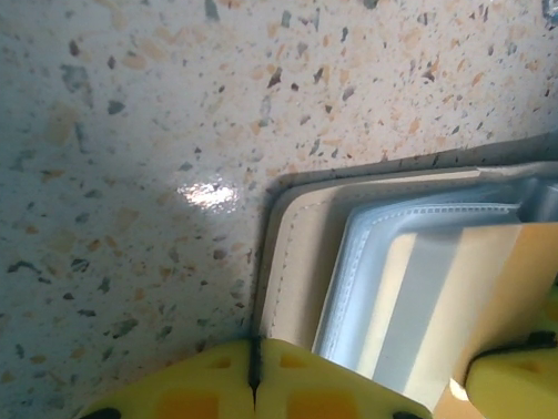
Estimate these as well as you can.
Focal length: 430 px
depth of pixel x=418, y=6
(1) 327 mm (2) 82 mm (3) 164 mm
2
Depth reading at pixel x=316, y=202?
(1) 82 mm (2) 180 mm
1
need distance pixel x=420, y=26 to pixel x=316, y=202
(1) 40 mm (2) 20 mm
1
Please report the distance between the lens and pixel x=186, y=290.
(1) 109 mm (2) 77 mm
2
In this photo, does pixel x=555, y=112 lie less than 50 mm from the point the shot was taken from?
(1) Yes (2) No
2
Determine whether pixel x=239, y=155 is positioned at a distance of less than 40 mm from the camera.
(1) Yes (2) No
2
